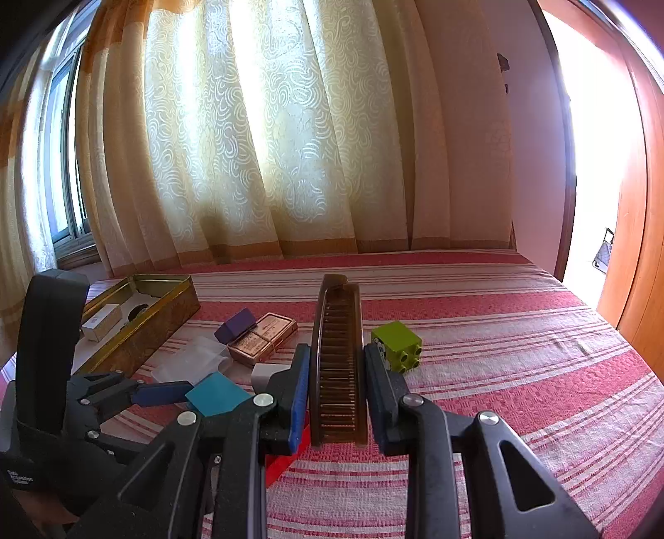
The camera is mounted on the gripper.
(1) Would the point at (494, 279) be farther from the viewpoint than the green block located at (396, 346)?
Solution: yes
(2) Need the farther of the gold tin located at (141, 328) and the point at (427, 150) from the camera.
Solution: I think the point at (427, 150).
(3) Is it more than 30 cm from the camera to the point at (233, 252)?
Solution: yes
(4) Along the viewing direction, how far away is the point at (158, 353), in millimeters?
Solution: Maybe 251 mm.
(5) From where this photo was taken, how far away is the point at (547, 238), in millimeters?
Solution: Somewhere near 506 mm.
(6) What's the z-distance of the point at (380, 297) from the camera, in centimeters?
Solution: That's 34.4 cm.
